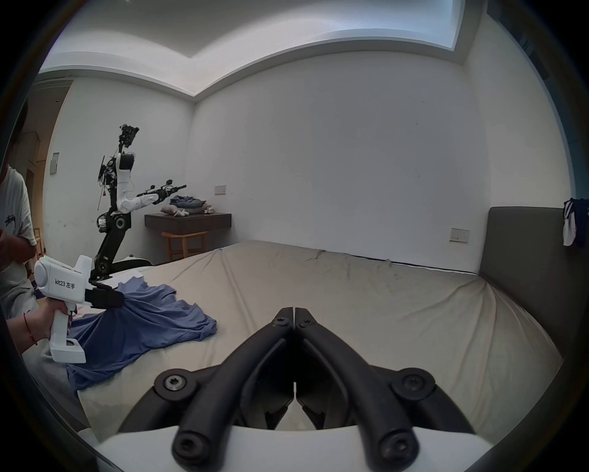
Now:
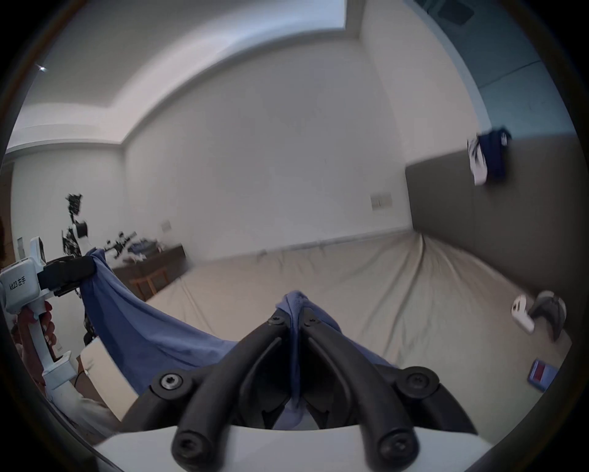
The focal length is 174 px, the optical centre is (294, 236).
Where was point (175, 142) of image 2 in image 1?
[257, 108]
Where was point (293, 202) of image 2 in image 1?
[372, 208]
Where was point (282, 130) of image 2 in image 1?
[381, 129]
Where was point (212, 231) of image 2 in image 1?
[270, 211]
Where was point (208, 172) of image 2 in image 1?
[286, 148]
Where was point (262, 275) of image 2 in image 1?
[325, 278]
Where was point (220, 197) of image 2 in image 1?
[292, 177]
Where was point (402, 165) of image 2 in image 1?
[486, 207]
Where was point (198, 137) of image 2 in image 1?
[284, 109]
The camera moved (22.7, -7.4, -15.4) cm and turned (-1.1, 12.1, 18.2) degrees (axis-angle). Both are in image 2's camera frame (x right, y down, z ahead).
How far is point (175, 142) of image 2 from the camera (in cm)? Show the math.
In image 1: (257, 108)
Lens distortion: too large to triangulate
Depth: about 136.8 cm
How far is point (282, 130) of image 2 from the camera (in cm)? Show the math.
In image 1: (381, 129)
Lens distortion: too large to triangulate
Depth: about 123.1 cm
